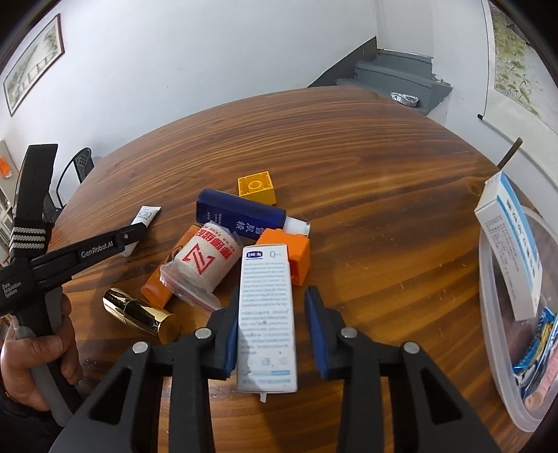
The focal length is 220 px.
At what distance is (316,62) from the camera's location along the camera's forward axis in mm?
1309

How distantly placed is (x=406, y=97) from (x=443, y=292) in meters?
1.393

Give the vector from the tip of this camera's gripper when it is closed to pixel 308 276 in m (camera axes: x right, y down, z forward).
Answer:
(0.023, -0.010, 0.022)

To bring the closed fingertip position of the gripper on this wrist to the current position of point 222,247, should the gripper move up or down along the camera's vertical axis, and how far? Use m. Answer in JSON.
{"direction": "up", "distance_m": 0.030}

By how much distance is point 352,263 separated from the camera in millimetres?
151

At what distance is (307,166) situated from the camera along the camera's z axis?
243mm

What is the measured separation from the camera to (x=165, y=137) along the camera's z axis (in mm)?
458

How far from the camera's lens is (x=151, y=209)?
8.90 inches

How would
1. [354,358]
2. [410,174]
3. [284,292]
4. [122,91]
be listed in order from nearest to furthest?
[354,358]
[284,292]
[410,174]
[122,91]

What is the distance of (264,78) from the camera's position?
1375 millimetres

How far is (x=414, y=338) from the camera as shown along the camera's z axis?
0.348ft

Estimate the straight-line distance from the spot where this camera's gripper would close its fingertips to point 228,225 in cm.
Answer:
6.4

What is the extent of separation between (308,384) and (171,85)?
6.304ft

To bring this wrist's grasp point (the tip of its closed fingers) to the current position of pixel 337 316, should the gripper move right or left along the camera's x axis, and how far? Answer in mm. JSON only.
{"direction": "right", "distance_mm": 26}

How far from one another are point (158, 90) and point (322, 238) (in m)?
1.875

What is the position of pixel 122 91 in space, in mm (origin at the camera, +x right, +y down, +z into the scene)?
(-1262, -1223, 1109)

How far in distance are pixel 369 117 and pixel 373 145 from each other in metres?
0.133

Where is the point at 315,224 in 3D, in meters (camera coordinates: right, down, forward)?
(0.035, -0.012, 0.182)

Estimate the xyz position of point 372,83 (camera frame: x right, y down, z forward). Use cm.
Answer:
(77.5, -122.9, 123.4)

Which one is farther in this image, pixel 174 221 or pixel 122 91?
pixel 122 91

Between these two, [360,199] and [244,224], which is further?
[360,199]

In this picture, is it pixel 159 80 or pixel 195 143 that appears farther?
pixel 159 80

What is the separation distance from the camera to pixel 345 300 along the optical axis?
0.134m

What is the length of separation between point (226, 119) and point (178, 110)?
4.691ft

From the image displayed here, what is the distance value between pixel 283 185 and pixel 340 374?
7.66 inches

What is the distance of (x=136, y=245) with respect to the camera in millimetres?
205

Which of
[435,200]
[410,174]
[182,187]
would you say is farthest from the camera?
[182,187]
